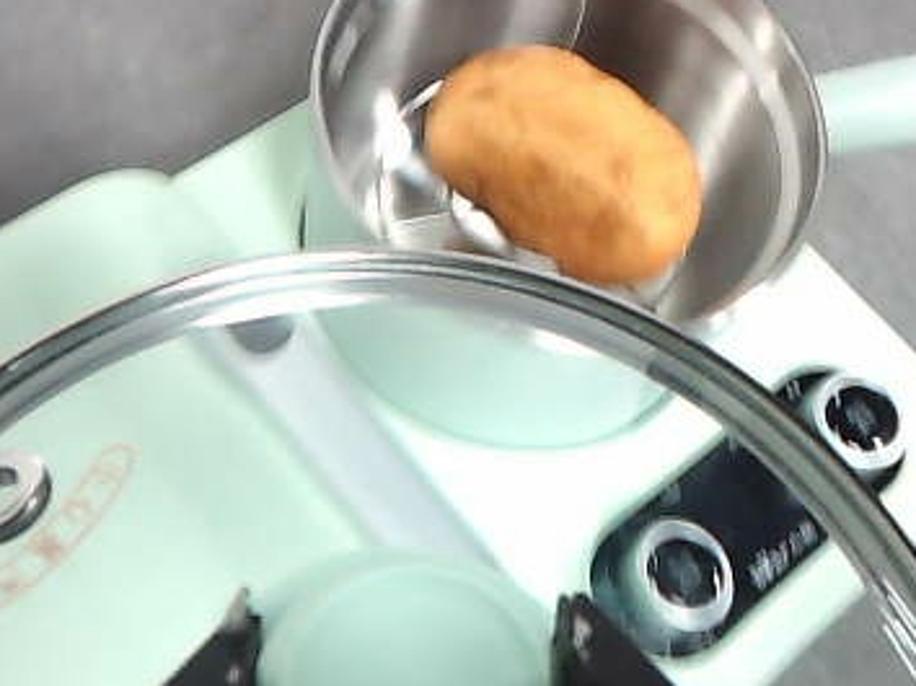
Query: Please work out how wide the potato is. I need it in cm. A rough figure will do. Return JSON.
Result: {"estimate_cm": 6}
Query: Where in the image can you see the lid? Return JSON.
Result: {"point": [337, 619]}
